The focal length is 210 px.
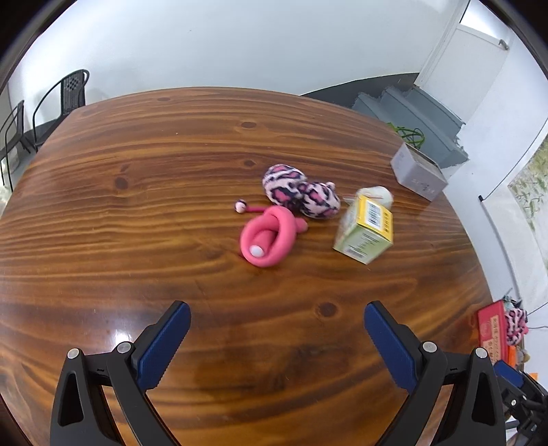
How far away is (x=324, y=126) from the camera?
15.52 inches

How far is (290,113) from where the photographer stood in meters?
0.390

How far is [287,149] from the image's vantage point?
30.9 cm

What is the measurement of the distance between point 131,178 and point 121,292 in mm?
148

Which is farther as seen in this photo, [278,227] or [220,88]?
[220,88]

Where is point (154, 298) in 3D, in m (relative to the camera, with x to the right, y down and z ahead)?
(-0.107, 0.049, 0.157)

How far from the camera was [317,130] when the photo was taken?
37.4 centimetres

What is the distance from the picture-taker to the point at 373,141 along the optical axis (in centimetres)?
42.6

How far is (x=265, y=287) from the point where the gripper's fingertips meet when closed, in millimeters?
59

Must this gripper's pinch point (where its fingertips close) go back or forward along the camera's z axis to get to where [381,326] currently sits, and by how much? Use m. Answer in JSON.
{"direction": "back", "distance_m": 0.044}

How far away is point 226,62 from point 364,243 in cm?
169.1

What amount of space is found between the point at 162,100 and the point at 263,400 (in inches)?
20.80

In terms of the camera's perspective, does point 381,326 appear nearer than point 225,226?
Yes

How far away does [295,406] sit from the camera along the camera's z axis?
0.136m

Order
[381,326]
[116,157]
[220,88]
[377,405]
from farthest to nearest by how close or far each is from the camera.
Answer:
[220,88] → [116,157] → [377,405] → [381,326]

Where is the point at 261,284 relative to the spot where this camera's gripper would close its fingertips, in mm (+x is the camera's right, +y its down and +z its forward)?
(-15, 4, 58)

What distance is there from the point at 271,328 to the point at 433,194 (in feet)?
1.342

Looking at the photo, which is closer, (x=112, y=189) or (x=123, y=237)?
(x=123, y=237)

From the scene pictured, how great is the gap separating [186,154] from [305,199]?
176 mm

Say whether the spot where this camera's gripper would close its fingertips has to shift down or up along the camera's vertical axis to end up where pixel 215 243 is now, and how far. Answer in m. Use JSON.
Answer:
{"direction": "up", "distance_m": 0.033}

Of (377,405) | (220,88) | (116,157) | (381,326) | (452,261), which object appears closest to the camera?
(381,326)

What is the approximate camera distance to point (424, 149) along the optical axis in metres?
1.066

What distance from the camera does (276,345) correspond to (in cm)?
16.3

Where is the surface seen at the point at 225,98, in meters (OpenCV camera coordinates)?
(-0.112, -0.309, 0.372)

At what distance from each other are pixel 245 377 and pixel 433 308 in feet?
0.828

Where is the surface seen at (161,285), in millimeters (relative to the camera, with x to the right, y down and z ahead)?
(-102, 39, 164)

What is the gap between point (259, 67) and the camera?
1.198m
